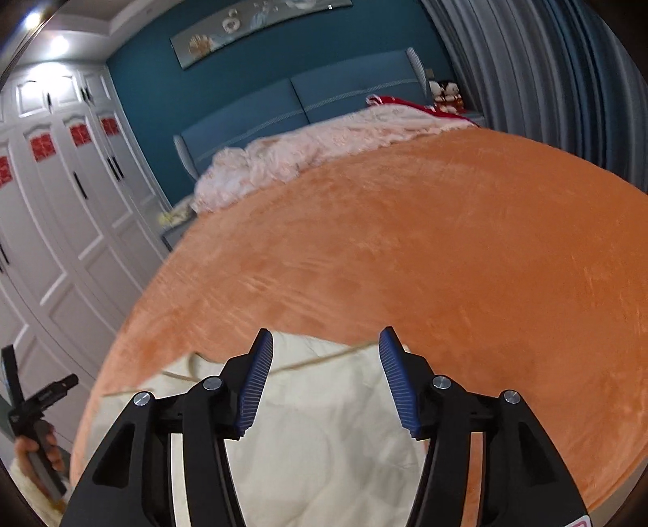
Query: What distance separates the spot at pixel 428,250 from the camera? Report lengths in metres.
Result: It's roughly 0.413 metres from the lens.
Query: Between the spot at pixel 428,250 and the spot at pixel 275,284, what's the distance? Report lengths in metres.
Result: ~0.304 metres
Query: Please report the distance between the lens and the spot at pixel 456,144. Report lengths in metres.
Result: It's roughly 0.843 metres from the lens.
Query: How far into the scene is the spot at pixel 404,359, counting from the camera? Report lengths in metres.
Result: Its depth is about 0.097 metres.
